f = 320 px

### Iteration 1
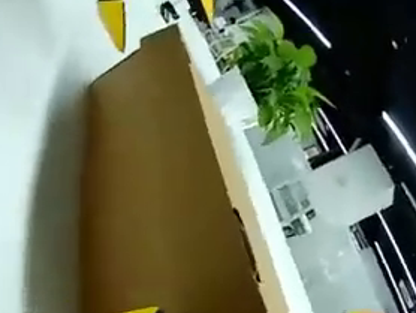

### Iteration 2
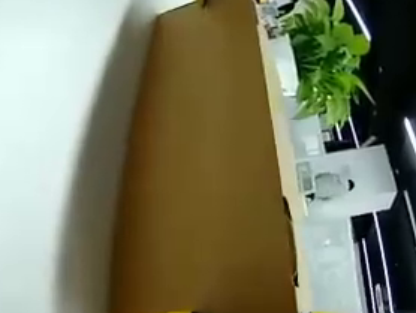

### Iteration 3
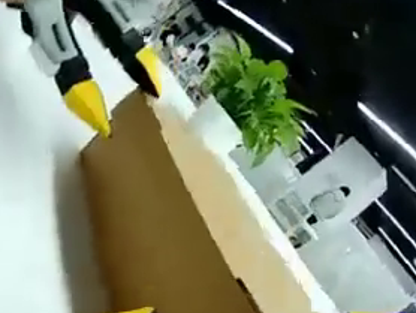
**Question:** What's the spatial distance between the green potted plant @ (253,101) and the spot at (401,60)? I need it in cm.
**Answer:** 269.2

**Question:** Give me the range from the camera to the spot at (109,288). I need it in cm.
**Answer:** 20.0

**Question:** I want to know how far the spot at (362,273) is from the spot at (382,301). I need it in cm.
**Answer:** 14.2

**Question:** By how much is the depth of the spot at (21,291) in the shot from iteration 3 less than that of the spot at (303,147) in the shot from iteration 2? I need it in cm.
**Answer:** 192.1

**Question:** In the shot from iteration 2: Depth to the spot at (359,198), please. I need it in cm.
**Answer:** 507.5

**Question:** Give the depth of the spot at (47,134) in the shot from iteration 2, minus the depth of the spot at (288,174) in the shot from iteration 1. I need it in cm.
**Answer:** -193.0

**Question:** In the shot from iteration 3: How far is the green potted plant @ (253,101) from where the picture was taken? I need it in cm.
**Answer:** 81.1

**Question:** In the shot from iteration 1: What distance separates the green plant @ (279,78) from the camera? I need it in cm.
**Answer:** 79.1

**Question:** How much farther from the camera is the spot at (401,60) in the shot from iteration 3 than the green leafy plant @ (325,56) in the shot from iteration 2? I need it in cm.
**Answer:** 190.3

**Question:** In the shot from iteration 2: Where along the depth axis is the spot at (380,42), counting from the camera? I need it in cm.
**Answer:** 398.3

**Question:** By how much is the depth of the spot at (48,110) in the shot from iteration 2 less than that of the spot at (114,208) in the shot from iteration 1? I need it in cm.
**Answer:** 6.3

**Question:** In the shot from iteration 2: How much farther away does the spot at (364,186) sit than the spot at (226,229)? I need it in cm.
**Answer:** 493.0

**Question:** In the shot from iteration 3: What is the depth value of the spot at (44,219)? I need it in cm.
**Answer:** 19.8

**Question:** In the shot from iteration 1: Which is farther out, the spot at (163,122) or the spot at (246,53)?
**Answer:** spot at (246,53)

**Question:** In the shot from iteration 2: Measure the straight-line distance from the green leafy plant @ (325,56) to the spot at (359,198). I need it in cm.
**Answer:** 505.8

